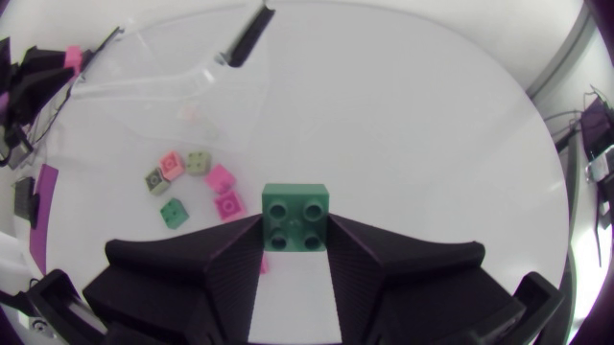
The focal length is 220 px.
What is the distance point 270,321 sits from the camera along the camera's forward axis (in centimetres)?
21.4

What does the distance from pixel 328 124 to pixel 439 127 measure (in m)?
0.188

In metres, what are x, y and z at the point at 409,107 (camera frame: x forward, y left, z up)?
(0.318, -0.182, 0.088)

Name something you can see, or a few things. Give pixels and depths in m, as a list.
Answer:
- green brick [295,219]: 0.098 m

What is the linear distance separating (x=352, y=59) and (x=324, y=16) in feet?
0.578

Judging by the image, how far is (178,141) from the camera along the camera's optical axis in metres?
0.324

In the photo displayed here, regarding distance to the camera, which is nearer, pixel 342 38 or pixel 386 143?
pixel 386 143

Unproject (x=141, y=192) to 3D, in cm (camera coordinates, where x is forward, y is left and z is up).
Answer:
(29.1, 26.0, -5.1)

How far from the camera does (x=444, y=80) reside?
34.2 centimetres

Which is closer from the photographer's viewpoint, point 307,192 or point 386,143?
point 307,192

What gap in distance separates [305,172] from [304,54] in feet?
0.782

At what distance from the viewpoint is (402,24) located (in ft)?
1.384

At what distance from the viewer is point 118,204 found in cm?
28.5

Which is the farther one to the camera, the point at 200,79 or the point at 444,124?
the point at 444,124

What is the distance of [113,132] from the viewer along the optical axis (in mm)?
351

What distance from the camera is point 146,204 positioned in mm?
283

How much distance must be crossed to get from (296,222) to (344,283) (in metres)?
0.038

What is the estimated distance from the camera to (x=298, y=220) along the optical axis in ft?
0.323
